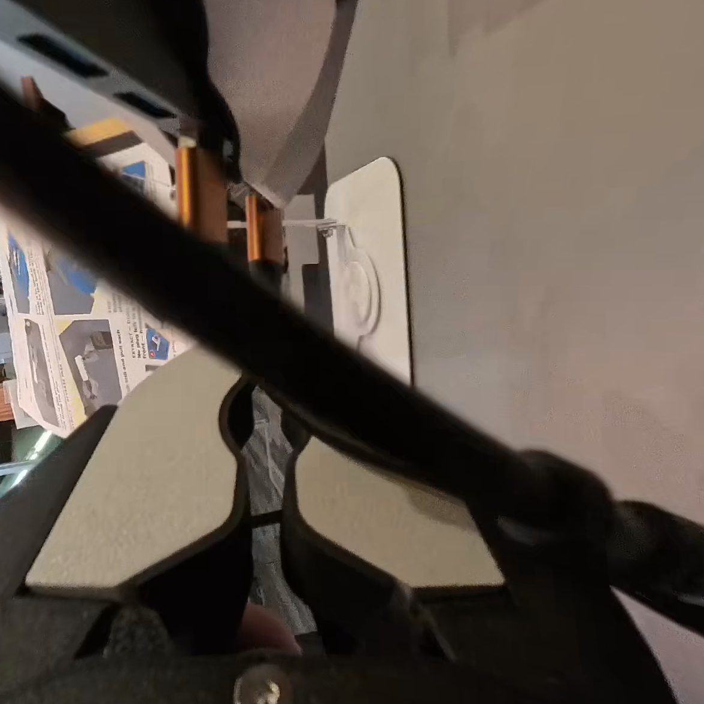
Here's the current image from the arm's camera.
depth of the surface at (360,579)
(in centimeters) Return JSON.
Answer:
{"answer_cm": 7}
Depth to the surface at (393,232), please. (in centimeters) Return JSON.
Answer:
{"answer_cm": 42}
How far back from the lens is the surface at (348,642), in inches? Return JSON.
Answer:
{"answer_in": 12}
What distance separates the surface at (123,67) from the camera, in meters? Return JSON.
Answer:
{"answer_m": 0.07}
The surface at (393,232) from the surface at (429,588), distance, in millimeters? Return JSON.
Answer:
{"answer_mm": 378}
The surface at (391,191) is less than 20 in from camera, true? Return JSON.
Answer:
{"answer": true}
